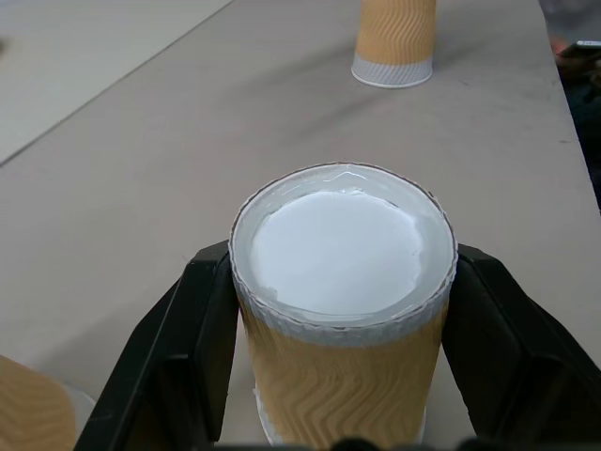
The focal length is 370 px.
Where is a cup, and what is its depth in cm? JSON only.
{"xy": [343, 249], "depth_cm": 8.7}
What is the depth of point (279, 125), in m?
0.28
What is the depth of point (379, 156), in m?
0.24
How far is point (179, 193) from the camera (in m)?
0.23
